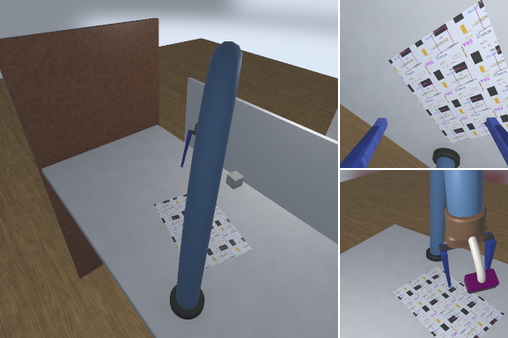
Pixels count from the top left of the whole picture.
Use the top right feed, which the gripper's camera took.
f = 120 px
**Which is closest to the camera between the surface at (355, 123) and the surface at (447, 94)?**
The surface at (447, 94) is closer.

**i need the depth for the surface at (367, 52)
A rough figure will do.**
Close to 284 millimetres.

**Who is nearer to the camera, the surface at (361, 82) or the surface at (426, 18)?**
Looks like the surface at (426, 18).

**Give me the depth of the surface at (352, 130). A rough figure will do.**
Looks like 2223 millimetres.

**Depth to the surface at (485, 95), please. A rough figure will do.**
It's 261 millimetres away.

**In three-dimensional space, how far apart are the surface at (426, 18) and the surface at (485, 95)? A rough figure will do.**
I'd say 199 millimetres.

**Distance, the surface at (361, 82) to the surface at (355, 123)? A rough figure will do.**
2068 millimetres or so.

